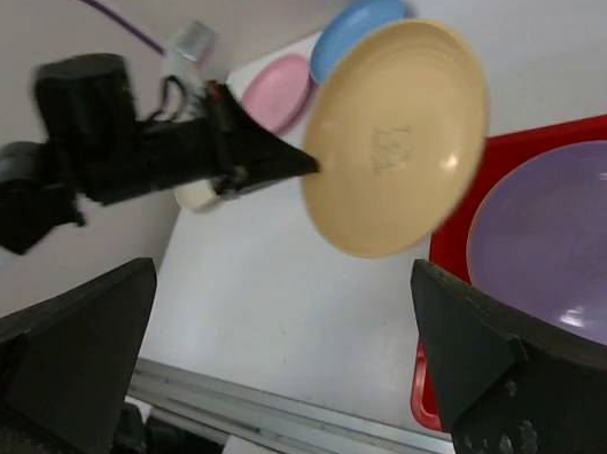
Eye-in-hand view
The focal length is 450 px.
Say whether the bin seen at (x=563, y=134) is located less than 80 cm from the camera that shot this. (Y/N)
Y

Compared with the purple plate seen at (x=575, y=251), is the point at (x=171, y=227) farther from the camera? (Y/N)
Y

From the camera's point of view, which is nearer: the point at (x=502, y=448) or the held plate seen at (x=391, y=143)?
the point at (x=502, y=448)

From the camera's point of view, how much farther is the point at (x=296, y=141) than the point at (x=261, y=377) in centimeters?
16.9 cm

